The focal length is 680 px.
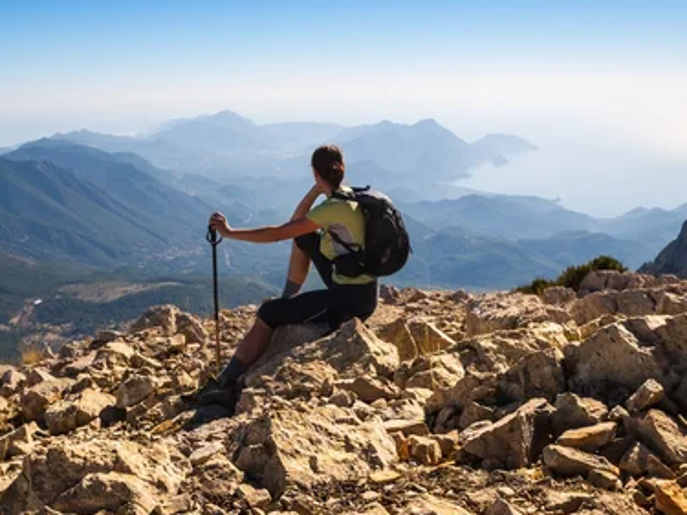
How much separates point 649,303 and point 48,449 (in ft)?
30.6

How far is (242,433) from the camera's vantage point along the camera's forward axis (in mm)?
6155

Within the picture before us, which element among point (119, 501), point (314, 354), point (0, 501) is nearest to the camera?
point (119, 501)

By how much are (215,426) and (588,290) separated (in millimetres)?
12491

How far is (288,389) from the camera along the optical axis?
7.85 meters

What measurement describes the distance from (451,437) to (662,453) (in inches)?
67.8

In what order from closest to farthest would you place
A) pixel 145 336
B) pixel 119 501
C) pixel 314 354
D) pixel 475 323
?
pixel 119 501, pixel 314 354, pixel 475 323, pixel 145 336

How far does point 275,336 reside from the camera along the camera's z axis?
9948mm

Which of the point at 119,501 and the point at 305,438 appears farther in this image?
the point at 305,438

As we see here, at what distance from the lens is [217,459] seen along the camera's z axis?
5756 millimetres

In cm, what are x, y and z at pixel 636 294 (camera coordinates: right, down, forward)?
(479, 59, 1148)

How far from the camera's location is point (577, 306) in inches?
463

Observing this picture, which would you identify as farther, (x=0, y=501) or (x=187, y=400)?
(x=187, y=400)

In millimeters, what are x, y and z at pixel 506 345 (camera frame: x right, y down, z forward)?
(1966, 1063, 8434)

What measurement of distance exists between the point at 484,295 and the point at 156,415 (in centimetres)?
1172

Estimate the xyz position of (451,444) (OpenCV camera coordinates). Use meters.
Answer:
(0.96, 1.67, 6.24)

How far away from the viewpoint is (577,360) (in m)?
7.05

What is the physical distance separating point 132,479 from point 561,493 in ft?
10.2

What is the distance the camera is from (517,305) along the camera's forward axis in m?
13.3

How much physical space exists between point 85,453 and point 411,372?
4.15 m

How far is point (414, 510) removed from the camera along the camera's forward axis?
467 cm

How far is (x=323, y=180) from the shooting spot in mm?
9551

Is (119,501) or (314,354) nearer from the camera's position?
(119,501)
